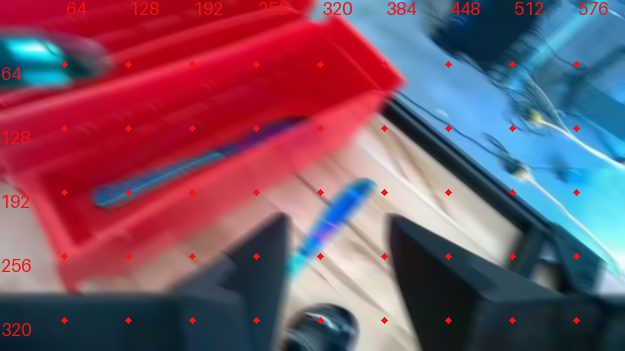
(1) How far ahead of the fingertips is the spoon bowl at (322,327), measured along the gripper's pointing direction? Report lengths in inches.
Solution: 4.0
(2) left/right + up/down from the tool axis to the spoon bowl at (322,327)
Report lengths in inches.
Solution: 0.0 to the left / 6.0 down
